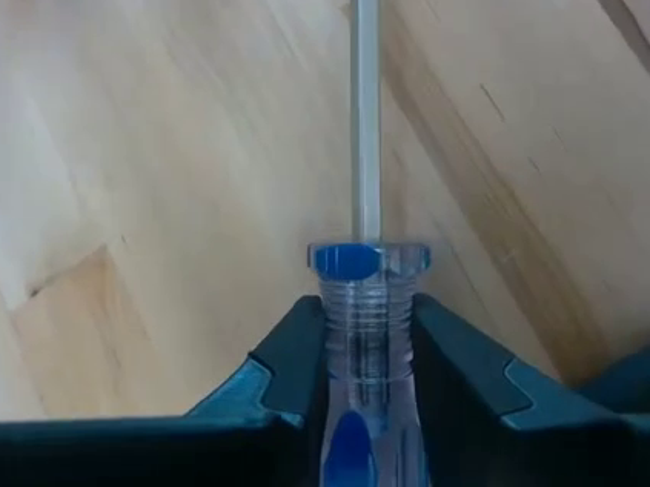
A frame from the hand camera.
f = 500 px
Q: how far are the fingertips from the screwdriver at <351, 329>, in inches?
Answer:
Close to 0.7 inches.
